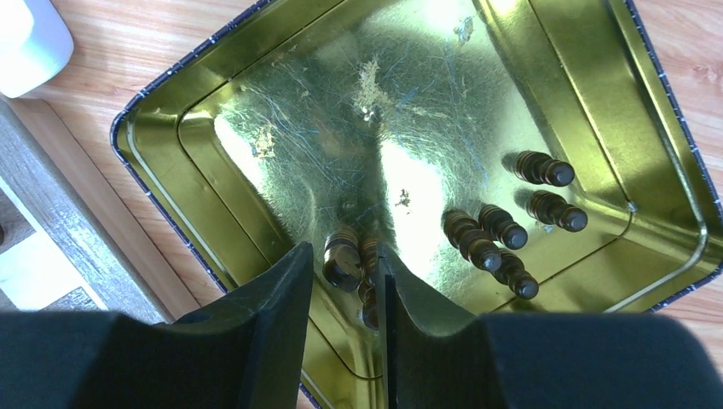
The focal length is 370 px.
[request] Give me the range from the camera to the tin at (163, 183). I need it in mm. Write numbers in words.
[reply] One hundred thirty-seven millimetres.
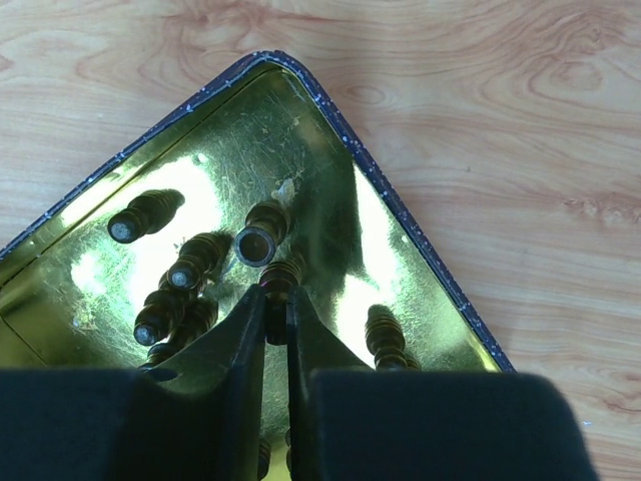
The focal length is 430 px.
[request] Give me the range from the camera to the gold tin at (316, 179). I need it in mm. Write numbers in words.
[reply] One hundred sixty-one millimetres.
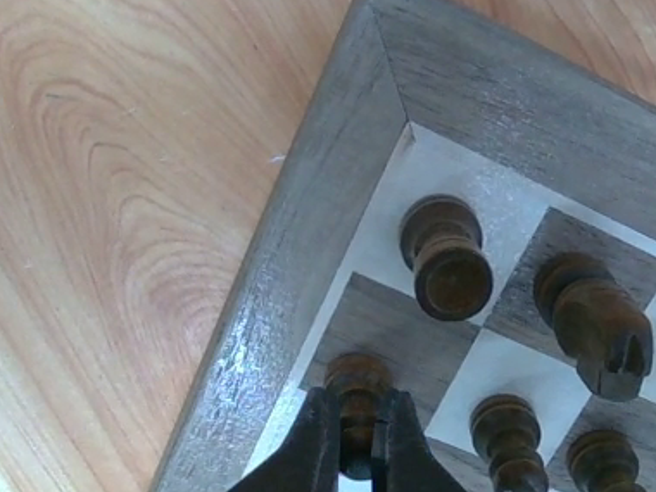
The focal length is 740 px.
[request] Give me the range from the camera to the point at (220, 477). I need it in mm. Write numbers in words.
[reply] One hundred seventy-three millimetres.
